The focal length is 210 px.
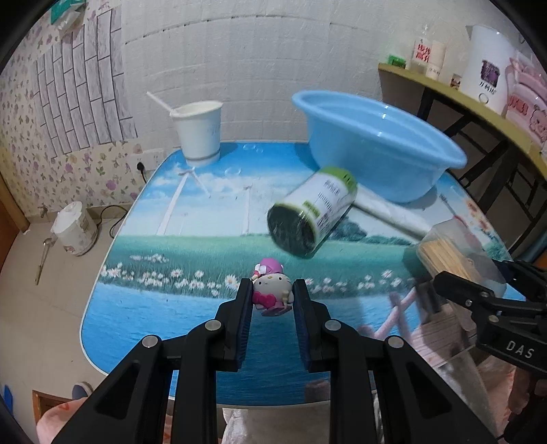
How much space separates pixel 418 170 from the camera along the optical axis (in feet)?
0.56

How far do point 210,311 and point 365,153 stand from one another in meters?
0.20

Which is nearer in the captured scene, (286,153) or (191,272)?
(191,272)

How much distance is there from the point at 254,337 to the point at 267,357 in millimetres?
17

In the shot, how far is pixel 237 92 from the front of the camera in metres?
0.57

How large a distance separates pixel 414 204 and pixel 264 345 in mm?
262

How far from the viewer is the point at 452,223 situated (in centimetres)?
13.2

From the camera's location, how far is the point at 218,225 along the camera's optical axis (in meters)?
0.20

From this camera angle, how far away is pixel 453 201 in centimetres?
26.8

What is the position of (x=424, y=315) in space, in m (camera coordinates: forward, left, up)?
(0.138, -0.132, -0.073)

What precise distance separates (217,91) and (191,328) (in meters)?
0.70

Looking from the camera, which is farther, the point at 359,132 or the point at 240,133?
the point at 240,133

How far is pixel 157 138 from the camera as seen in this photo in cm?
66.5

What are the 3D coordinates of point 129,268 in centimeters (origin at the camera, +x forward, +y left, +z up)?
(16.0, 13.3, -3.4)

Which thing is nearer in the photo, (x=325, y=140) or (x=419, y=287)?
(x=419, y=287)

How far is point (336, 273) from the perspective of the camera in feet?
0.55

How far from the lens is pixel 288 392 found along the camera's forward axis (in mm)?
104
